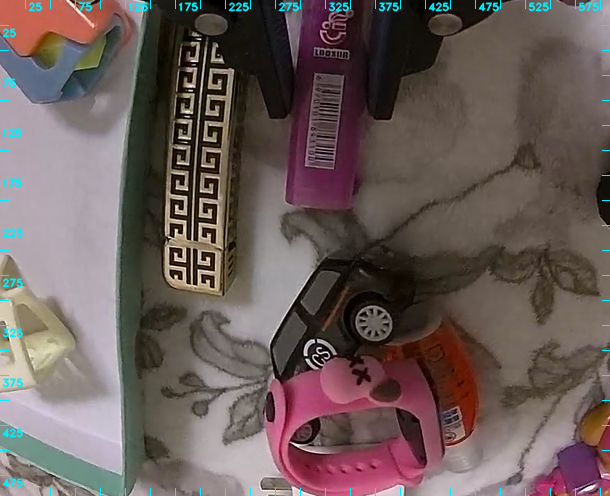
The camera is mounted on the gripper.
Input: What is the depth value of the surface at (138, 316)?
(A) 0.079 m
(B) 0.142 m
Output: B
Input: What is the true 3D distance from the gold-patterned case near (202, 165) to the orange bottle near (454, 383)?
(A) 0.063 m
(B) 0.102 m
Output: B
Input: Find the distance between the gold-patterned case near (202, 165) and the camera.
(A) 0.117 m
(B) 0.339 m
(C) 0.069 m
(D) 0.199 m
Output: A
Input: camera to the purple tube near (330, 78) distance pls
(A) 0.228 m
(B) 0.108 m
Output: B
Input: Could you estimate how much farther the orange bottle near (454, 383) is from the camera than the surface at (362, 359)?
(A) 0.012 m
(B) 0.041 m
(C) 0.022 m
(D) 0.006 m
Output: C
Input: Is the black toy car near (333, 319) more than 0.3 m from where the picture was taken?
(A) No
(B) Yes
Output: A
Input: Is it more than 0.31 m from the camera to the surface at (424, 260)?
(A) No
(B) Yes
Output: A
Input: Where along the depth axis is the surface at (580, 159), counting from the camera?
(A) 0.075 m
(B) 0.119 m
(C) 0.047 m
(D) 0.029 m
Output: B
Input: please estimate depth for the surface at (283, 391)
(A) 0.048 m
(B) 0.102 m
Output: B
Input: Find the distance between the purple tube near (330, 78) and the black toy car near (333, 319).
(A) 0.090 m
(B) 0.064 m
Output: B
